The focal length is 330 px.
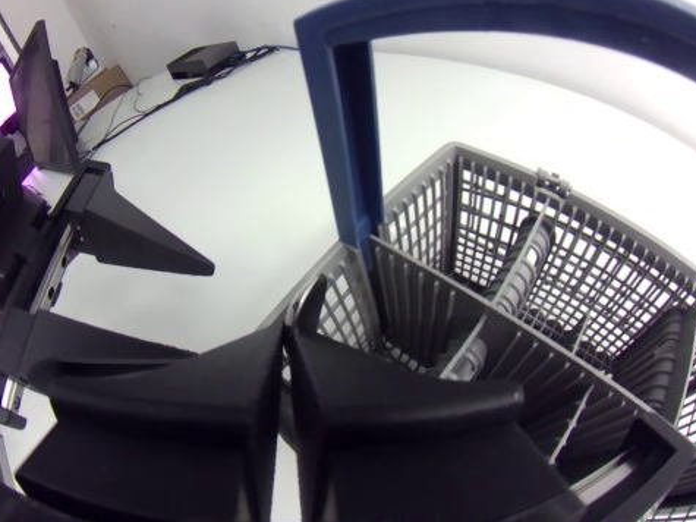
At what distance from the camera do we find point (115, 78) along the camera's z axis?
1377mm

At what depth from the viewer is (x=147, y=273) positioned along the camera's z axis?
1.037 feet

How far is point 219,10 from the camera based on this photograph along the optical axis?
68.4cm

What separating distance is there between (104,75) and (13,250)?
6.656ft

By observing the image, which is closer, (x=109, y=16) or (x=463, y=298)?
(x=463, y=298)

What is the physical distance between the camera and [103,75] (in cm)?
130.6

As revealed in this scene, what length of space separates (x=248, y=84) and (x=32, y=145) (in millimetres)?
785

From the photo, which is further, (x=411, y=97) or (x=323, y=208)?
(x=411, y=97)

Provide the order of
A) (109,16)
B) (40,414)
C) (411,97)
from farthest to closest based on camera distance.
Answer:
(109,16), (411,97), (40,414)

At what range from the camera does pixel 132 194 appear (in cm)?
43.2

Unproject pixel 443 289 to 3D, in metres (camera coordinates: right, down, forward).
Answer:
(0.041, 0.012, 0.138)

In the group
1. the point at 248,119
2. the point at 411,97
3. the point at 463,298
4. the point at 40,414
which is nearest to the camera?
the point at 463,298

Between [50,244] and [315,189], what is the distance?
0.259m

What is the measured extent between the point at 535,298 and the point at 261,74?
66.7cm

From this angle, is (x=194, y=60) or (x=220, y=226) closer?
(x=220, y=226)

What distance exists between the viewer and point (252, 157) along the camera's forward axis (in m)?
0.406

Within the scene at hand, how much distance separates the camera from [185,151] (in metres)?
0.469

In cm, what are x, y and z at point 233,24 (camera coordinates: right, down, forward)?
(-28.5, -64.9, 70.3)

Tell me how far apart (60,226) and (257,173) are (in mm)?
272

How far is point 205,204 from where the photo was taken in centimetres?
36.6

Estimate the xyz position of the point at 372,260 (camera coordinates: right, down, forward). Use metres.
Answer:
(0.012, 0.000, 0.161)

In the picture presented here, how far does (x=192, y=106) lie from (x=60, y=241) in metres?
0.593

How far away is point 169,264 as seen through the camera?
16.8 centimetres
